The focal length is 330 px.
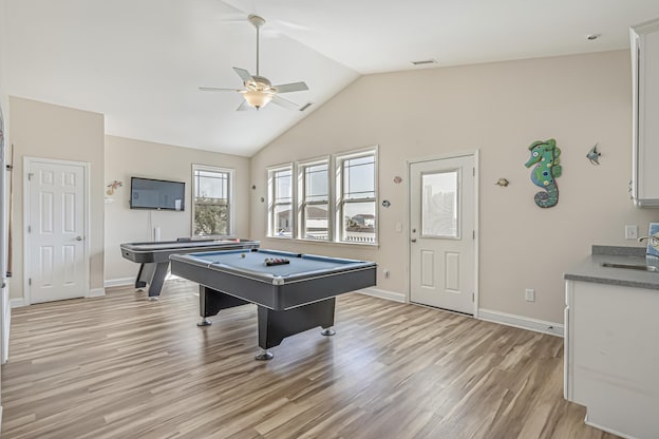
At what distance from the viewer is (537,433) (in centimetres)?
190

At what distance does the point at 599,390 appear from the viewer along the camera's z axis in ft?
6.30

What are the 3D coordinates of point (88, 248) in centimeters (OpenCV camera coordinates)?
(-355, 43, 493)

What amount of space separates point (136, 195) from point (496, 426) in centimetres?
601

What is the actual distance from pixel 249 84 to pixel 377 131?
2.30 meters

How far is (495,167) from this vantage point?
3821mm

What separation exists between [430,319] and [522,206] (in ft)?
5.37

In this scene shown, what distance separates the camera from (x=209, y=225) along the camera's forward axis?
6.96 metres

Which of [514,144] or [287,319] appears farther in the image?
[514,144]

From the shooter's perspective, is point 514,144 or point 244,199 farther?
point 244,199

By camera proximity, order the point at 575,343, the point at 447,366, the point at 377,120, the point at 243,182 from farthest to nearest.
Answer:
the point at 243,182
the point at 377,120
the point at 447,366
the point at 575,343

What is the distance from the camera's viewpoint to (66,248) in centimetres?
478

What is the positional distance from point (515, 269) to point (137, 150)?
612 centimetres

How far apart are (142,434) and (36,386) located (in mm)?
1161

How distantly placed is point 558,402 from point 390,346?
132 cm

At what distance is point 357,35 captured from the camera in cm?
359

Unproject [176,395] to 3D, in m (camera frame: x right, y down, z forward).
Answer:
(-1.04, 1.20, 2.29)

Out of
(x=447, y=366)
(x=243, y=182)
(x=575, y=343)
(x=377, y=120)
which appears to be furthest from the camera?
(x=243, y=182)

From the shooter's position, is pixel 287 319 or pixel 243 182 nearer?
pixel 287 319

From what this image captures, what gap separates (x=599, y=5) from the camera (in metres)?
2.38

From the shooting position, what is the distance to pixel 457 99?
13.6 ft

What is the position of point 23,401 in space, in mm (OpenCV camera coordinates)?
(-2007, 1196, 2210)

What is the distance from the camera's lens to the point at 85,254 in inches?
193
